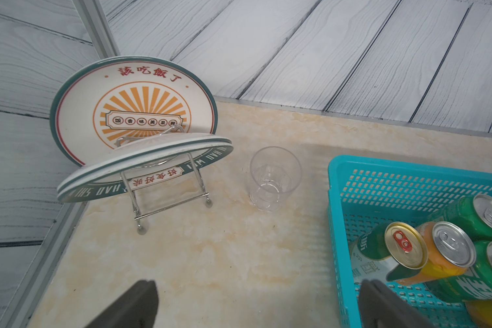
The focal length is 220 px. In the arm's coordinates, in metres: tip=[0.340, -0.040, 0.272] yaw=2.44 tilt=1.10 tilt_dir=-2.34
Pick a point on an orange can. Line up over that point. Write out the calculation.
Orange can: at (451, 255)
Where the gripper would land: (226, 315)
Error right in the picture ≈ 0.265 m
Error up in the picture ≈ 0.051 m
Picture right, in the arm's axes = (cos(yaw), sin(yaw)) = (cos(2.44), sin(2.44)) = (-0.764, 0.645)
Picture up, in the arm's axes = (-sin(yaw), cos(yaw)) = (-0.645, -0.764)
Move = error right · picture right + error up · picture up = 0.265 · (-0.764, 0.645) + 0.051 · (-0.645, -0.764) = (-0.235, 0.132) m
Target = tip + move = (0.340, -0.040) + (-0.235, 0.132) = (0.105, 0.092) m
Length of the move = √((-0.235)² + 0.132²) = 0.270 m
Lined up to begin with (within 0.02 m)? 0.270 ≥ 0.02, so no
